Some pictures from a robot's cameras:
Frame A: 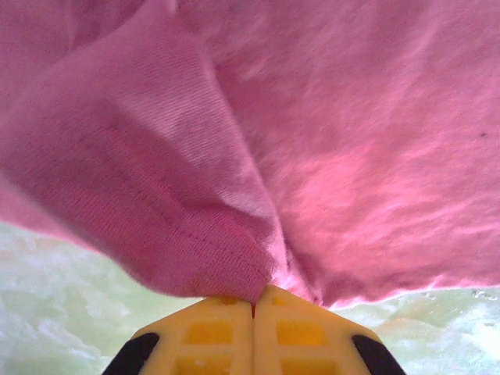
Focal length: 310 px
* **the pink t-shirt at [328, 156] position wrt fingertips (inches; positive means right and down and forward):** +1.2, -0.8, +2.0
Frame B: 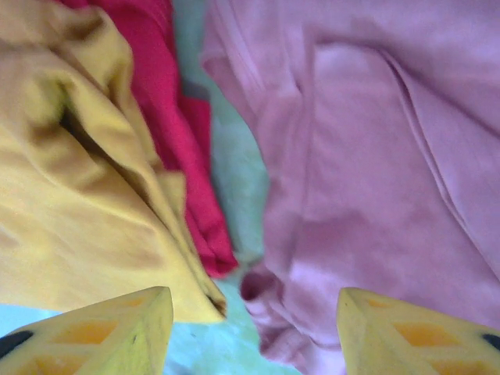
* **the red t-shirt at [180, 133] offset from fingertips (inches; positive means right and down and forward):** -1.7, -0.6, +3.8
